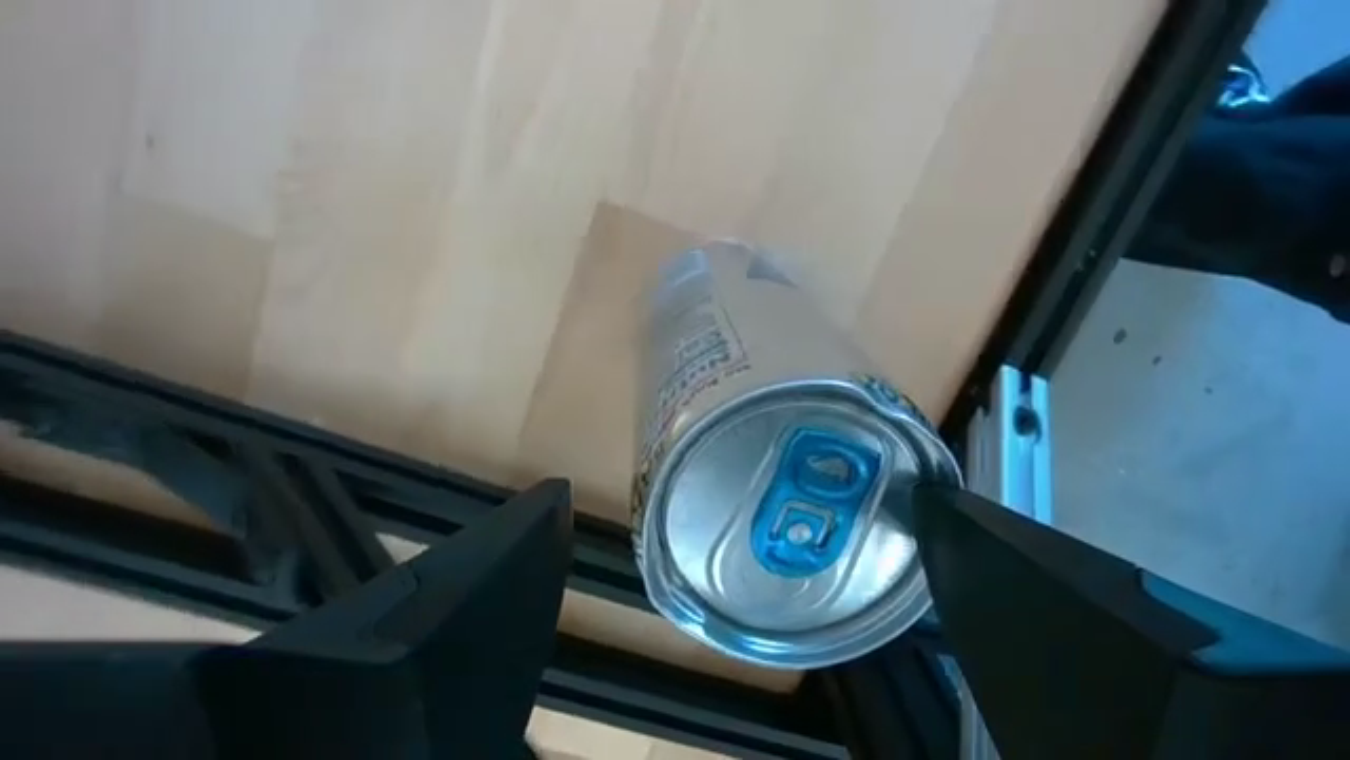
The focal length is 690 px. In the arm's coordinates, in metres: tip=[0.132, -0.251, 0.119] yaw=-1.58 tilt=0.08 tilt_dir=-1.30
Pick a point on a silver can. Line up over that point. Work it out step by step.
Silver can: at (794, 518)
Spot straight below the gripper: (742, 499)
Offset right in the image: about 0.009 m
Offset up in the image: about -0.003 m
Image right, in the arm's axes = (cos(yaw), sin(yaw)) = (cos(-1.58), sin(-1.58)) = (-0.009, -1.000)
Image up, in the arm's axes = (-sin(yaw), cos(yaw)) = (1.000, -0.009)
Move = offset right * image right + offset up * image up = 0.009 * (-0.009, -1.000) + (-0.003) * (1.000, -0.009) = (-0.003, -0.009) m
New position = tip + move = (0.132, -0.251) + (-0.003, -0.009) = (0.129, -0.260) m
Length of the move = sqrt((-0.003)^2 + (-0.009)^2) = 0.009 m
Already lined up (within 0.02 m)? 0.009 < 0.02, so yes
